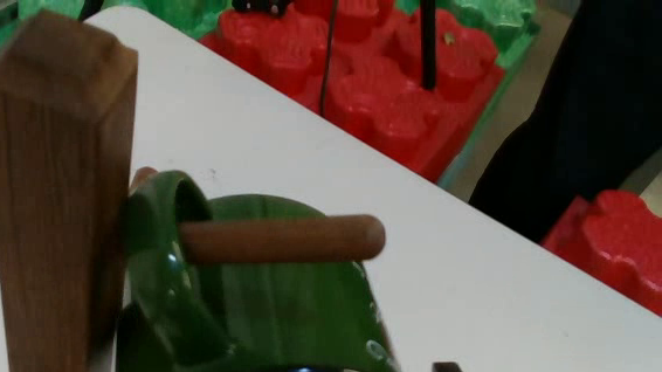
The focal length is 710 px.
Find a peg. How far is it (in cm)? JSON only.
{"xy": [283, 239], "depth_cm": 14.0}
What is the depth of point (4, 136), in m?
0.129
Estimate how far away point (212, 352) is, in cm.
13.9
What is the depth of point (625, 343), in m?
0.576
